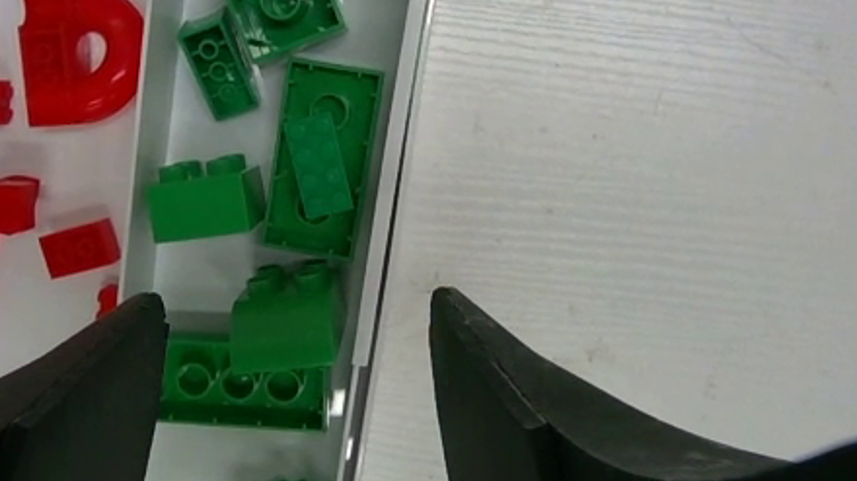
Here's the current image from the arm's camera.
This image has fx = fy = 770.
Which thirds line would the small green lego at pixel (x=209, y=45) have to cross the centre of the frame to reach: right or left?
Right.
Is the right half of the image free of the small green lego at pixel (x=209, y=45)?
Yes.
